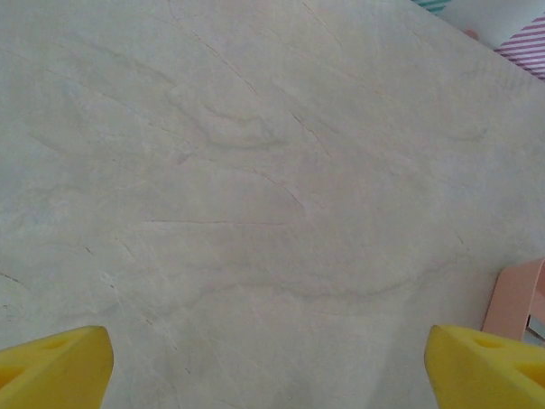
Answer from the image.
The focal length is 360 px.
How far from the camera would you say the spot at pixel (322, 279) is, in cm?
Approx. 27.1 cm
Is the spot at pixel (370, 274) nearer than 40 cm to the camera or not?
Yes
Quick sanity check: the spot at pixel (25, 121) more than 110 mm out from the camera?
Yes
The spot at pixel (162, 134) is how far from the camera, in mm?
Approx. 258 mm
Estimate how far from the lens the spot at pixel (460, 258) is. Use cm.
Approx. 32.5 cm
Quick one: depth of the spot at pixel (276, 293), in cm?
Approx. 25.5 cm
